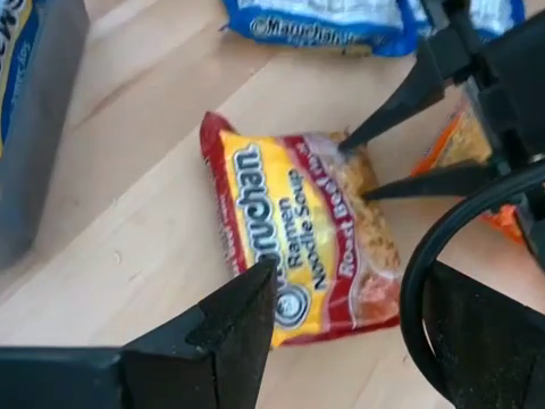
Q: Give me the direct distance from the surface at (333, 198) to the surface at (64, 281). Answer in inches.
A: 6.0 in
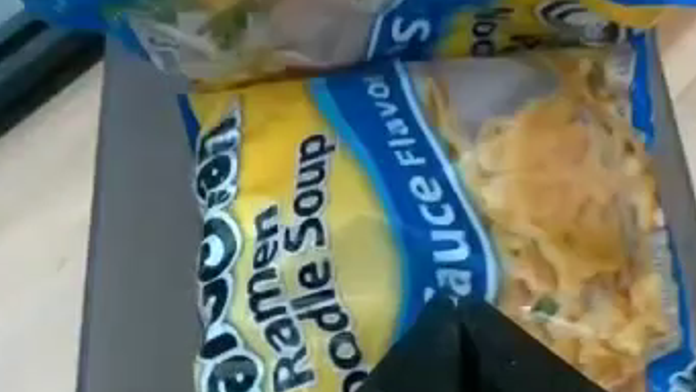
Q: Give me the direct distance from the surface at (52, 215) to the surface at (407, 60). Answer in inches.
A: 5.6 in
